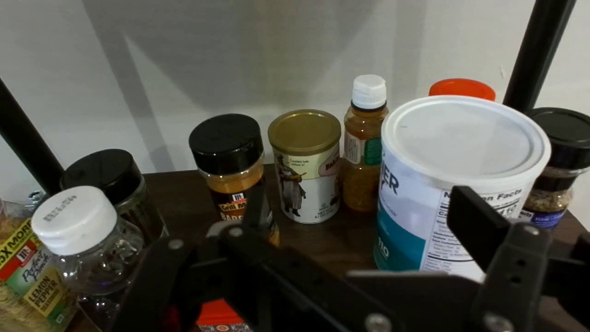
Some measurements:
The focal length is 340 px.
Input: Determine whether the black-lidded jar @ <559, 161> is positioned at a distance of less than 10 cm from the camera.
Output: nope
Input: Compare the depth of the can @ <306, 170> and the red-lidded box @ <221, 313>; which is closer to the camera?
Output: the red-lidded box
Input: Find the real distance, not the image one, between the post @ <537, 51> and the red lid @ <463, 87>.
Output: 9.3 cm
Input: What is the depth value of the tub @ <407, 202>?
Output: 23.0 cm
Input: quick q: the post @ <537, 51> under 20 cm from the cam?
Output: nope
